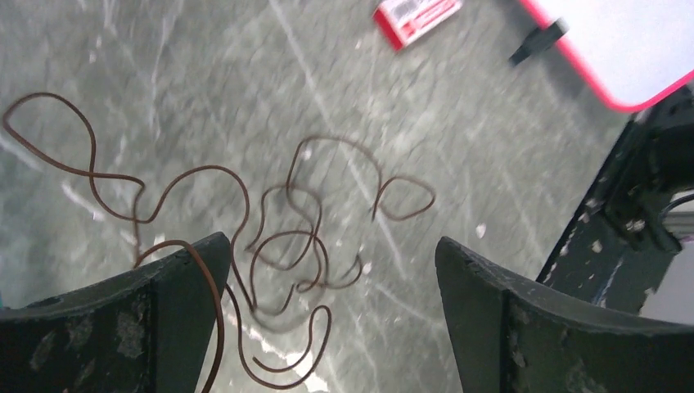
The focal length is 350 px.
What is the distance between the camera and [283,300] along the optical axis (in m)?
0.242

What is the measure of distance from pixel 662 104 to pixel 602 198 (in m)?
0.135

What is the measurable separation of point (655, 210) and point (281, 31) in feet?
1.287

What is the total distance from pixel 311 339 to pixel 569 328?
0.210 m

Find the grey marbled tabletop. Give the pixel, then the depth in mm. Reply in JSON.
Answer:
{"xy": [491, 147], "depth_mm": 308}

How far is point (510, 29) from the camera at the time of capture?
0.325 meters

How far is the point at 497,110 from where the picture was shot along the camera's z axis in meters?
0.313

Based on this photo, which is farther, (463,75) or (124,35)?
(463,75)

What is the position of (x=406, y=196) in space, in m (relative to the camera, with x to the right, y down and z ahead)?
(0.047, -0.001, 0.278)

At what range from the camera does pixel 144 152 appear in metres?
0.222

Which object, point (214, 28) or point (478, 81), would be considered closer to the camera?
point (214, 28)

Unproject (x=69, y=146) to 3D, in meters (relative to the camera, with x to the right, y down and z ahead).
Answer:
(-0.166, -0.032, 0.210)

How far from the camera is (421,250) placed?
27.9 centimetres

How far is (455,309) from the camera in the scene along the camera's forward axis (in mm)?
121

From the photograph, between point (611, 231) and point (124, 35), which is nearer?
point (124, 35)

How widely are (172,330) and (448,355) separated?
0.238 meters

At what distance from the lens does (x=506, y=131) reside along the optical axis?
314mm

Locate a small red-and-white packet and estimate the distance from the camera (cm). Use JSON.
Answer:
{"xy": [416, 16], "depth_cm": 27.5}

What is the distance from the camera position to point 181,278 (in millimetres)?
105

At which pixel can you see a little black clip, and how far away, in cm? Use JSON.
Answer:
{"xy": [540, 39], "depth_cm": 28.7}
